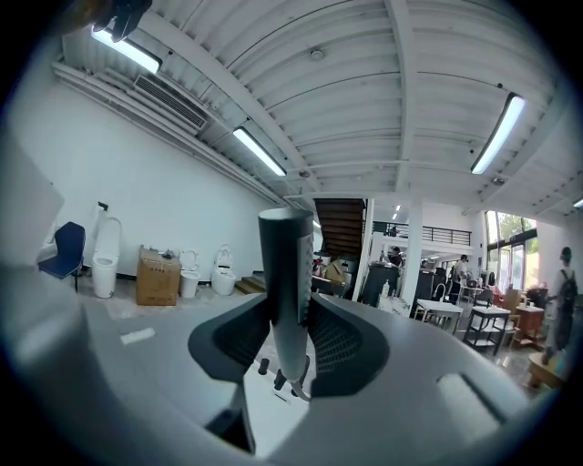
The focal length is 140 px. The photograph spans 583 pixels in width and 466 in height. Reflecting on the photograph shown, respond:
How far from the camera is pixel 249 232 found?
145.31 inches

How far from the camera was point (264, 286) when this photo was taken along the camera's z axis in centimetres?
324.4

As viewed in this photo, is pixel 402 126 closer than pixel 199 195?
Yes

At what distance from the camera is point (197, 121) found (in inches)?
59.52

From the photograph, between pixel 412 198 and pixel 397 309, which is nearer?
pixel 397 309

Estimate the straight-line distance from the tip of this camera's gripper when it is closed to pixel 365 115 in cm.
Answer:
201.2

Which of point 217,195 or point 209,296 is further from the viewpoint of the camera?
point 217,195

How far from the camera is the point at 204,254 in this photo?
8.727 feet

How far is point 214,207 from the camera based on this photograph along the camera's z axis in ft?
9.13

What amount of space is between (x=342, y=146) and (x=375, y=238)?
2.76 metres

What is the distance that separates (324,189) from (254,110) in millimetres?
2378

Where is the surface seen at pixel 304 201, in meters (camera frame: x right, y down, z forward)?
(0.437, -0.828, 4.181)

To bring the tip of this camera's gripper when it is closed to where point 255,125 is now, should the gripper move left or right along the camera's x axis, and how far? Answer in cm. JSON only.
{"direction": "left", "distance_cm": 53.0}

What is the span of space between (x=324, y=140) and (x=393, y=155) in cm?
109.5

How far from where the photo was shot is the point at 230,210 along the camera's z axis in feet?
10.26

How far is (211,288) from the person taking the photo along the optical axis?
263.3cm

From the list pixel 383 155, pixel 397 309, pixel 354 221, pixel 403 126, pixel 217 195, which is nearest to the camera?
pixel 403 126

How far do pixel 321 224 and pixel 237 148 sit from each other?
3143 mm

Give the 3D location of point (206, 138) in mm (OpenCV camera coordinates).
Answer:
(-1672, -1785, 2207)

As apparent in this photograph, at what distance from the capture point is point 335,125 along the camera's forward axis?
1529mm

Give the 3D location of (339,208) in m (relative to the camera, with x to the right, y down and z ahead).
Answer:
(1.343, -0.539, 3.654)

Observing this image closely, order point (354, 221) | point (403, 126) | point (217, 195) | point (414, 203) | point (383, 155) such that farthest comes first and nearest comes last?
point (354, 221) > point (217, 195) > point (414, 203) > point (383, 155) > point (403, 126)

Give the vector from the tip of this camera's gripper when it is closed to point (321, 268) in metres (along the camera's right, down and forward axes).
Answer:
(0.627, 0.771, 2.589)

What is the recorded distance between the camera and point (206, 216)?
8.673 ft

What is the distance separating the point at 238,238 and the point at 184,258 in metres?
1.44

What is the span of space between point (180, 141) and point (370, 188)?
12.604ft

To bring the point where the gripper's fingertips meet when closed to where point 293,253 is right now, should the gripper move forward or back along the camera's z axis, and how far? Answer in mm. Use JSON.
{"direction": "back", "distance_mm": 31}
